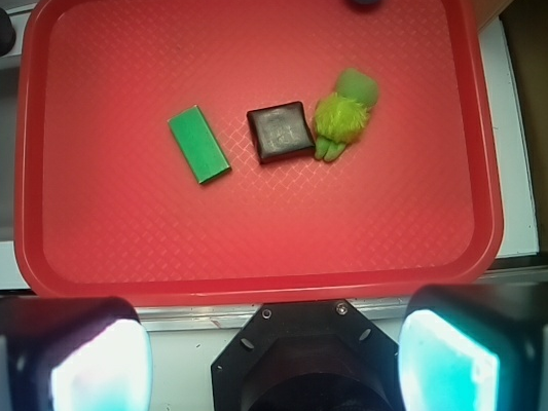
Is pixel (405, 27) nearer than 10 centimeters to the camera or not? nope
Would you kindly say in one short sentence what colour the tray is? The tray is red.
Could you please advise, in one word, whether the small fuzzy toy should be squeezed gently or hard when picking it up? Gently
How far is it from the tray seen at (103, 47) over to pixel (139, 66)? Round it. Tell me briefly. Straight line: 4 centimeters.
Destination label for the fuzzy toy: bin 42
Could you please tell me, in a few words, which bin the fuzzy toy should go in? Bin 42
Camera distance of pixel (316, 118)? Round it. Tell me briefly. About 28 centimeters.
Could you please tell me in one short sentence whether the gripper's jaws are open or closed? The gripper's jaws are open.
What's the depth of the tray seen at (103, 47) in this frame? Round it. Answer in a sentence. The depth is 29 centimeters.
